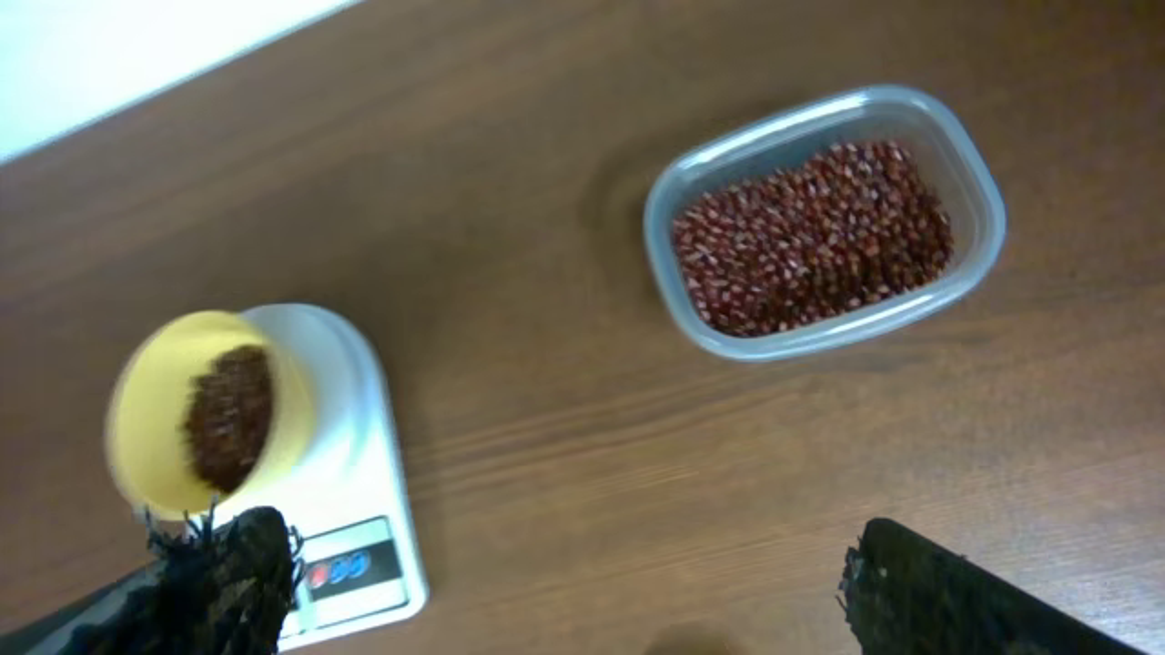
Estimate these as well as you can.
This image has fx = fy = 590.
Right or left: which way would the scale at column 341, row 497 need to move to be horizontally centred in the frame? Answer: right
With the scale at column 341, row 497 as the reference, is the bowl at column 876, row 111 down or up on screen? Answer: up
hey, quick one: which side does the bowl at column 876, row 111 need to scoot toward to be centred horizontally in the picture? Answer: left
Can you confirm whether the bowl at column 876, row 111 is narrower than 3 in? Answer: no
